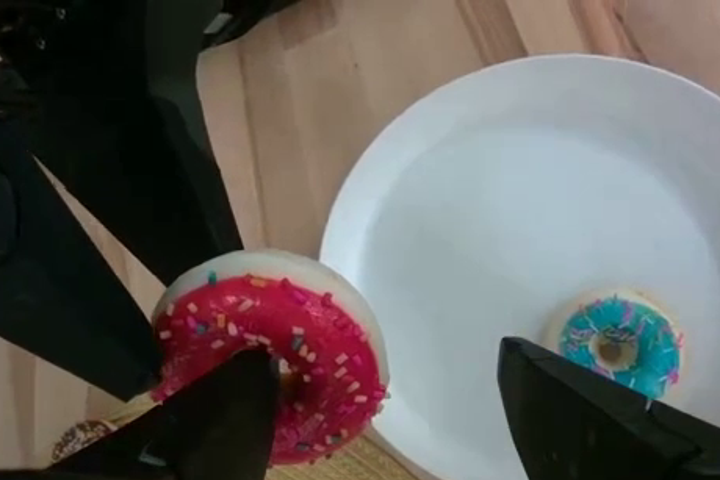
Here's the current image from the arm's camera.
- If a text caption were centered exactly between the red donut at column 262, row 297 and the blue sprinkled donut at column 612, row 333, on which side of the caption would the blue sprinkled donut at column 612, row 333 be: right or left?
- right
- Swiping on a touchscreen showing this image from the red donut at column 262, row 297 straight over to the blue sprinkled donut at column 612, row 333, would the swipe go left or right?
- right
